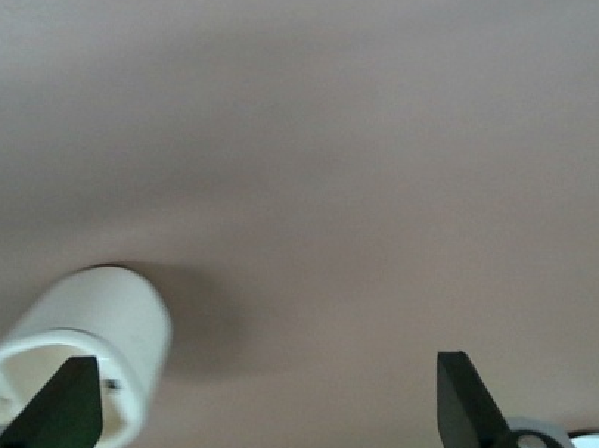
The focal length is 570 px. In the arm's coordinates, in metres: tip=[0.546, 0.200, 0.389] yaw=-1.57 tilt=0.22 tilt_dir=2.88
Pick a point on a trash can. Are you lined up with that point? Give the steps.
Trash can: pixel (106, 314)
Going straight down, the gripper lands at: (325, 67)
Error right in the image ~ -0.197 m
Error up in the image ~ -0.204 m
Image right, in the arm's axes = (cos(yaw), sin(yaw)) = (cos(-1.57), sin(-1.57)) = (0.001, -1.000)
Image up, in the arm's axes = (-sin(yaw), cos(yaw)) = (1.000, 0.001)
Move = error right * image right + error up * image up = -0.197 * (0.001, -1.000) + (-0.204) * (1.000, 0.001) = (-0.204, 0.197) m
Target = tip + move = (0.546, 0.200) + (-0.204, 0.197) = (0.342, 0.397) m
Distance to move = sqrt((-0.204)**2 + 0.197**2) = 0.284 m
Lined up (within 0.02 m)? 0.284 >= 0.02, so no
